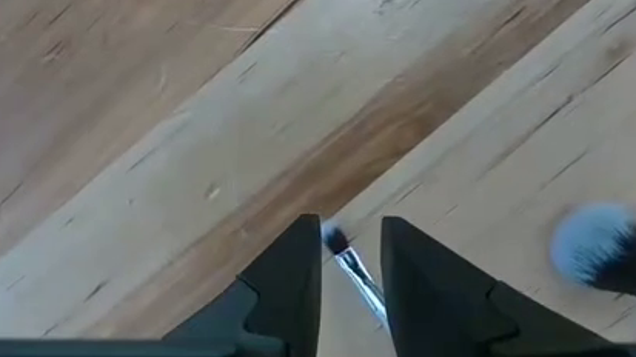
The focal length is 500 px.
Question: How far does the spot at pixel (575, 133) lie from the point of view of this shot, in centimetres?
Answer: 12.4 cm

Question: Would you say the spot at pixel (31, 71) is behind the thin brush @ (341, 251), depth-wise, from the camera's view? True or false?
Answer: false

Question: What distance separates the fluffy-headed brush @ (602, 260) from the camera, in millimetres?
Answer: 122 mm

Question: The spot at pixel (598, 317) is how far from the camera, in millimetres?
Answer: 139 mm

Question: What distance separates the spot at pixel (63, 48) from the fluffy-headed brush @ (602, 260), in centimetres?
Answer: 13.3 cm

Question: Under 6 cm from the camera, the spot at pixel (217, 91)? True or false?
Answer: false

